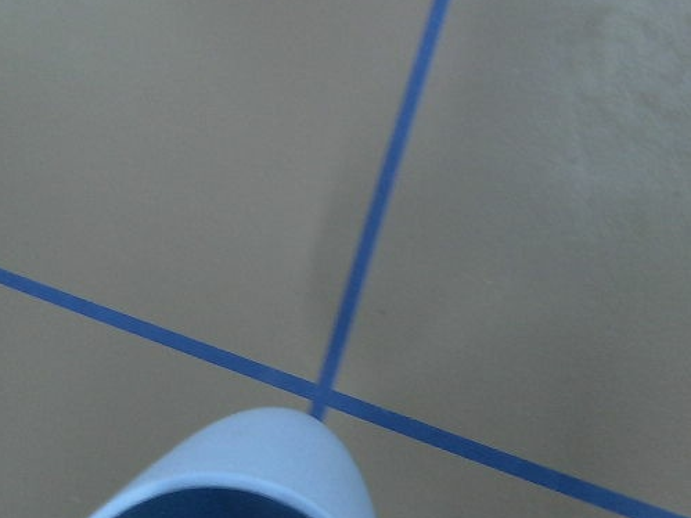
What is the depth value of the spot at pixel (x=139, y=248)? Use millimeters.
438mm
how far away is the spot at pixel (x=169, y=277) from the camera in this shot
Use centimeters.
42.9cm
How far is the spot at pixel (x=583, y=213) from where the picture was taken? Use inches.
14.6in
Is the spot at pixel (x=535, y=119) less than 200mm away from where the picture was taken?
nope
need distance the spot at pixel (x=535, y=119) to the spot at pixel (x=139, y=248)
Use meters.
0.273m
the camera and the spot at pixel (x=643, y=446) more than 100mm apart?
yep
